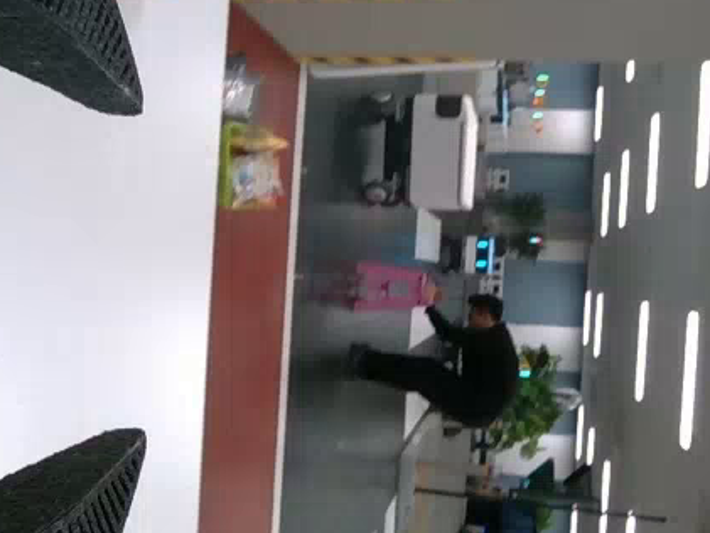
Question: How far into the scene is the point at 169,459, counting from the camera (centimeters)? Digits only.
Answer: 52.2

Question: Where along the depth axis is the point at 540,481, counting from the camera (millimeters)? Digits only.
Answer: 6337

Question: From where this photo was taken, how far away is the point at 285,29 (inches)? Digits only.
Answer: 104.3

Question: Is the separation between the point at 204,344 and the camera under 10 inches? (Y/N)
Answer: N

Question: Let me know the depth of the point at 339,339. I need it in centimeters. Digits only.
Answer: 410.5

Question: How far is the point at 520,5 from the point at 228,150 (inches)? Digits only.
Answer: 43.5

